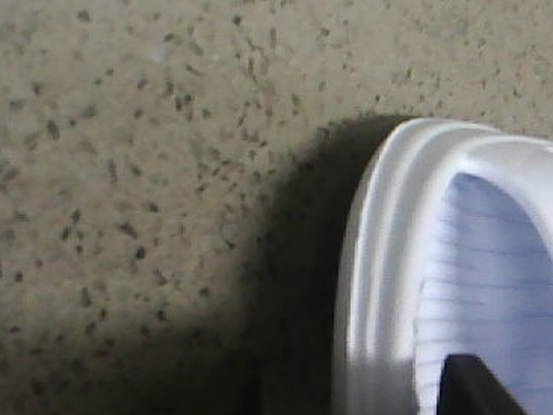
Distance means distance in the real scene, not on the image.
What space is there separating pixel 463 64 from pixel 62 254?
12.6cm

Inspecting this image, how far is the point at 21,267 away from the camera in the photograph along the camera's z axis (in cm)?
11.2

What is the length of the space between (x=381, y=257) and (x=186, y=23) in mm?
55

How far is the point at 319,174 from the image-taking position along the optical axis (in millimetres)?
156

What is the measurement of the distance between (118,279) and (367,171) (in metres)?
0.050

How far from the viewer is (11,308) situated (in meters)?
0.110

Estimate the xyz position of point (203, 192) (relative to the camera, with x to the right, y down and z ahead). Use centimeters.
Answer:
(-1.3, -0.3, 13.5)

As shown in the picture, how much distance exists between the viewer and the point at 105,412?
117 mm

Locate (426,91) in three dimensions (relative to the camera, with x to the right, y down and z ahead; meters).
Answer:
(0.038, -0.030, 0.186)

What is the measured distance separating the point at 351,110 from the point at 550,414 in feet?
0.248

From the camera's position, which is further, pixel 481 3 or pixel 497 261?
pixel 481 3

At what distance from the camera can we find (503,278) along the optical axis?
14.5 cm

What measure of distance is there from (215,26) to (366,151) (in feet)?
0.150

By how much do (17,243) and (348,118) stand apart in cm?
7.8

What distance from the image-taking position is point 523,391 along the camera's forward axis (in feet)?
0.469

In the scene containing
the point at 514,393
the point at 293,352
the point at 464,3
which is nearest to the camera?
the point at 514,393

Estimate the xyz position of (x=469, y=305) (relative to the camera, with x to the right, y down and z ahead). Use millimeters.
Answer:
(38, 19, 144)

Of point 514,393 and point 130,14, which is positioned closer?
point 514,393

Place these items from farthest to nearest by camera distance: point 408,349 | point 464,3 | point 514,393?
point 464,3 > point 408,349 > point 514,393

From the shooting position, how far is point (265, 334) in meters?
0.140

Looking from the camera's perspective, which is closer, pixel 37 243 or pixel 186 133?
pixel 37 243

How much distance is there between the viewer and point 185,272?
0.130 metres

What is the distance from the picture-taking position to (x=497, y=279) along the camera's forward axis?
0.477 feet
